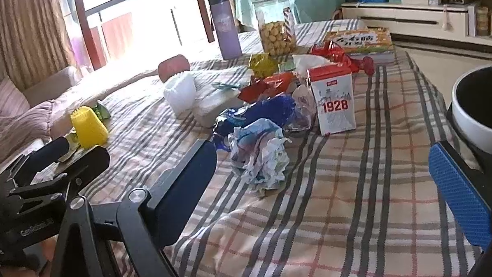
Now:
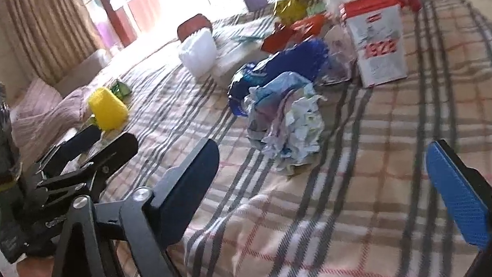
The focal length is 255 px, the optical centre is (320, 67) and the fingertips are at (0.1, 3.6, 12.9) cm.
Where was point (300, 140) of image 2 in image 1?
[271, 170]
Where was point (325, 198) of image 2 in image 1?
[288, 213]
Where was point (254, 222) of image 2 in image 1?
[233, 229]
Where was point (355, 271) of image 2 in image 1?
[312, 264]
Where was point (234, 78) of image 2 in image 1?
[218, 119]
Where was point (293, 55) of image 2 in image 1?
[268, 106]
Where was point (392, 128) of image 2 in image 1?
[341, 165]
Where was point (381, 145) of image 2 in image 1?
[332, 177]
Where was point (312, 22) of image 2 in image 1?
[282, 79]
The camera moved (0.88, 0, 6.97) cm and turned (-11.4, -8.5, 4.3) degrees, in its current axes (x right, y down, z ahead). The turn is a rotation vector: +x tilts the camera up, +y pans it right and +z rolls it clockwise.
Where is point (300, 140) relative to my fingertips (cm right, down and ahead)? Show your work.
In image 1: (271, 170)
Lens distortion: too large to triangulate
Depth: about 19.2 cm
Right of the camera: about -1.6 cm
Down from the camera: about 5.7 cm
Offset = (right, down, depth) - fingertips = (-1.6, 5.7, 19.2) - (0.1, 3.6, 12.9) = (-1.7, 2.1, 6.3) cm
Between the fingers? no
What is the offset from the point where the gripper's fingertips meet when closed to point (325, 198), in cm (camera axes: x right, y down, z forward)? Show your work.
In image 1: (288, 213)
Lens distortion: too large to triangulate
Depth: about 16.5 cm
Right of the camera: about 0.3 cm
Down from the camera: about 9.4 cm
Offset = (right, down, depth) - fingertips = (0.3, 9.4, 16.5) - (0.1, 3.6, 12.9) = (0.2, 5.8, 3.6) cm
Between the fingers? no
